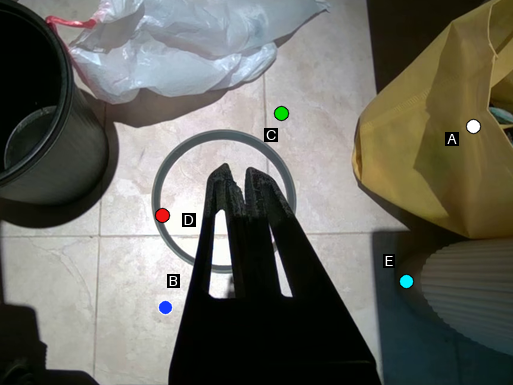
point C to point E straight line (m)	0.37
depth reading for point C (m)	0.74
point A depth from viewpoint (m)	0.46
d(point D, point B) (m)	0.16
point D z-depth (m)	0.68
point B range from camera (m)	0.65
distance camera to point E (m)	0.67
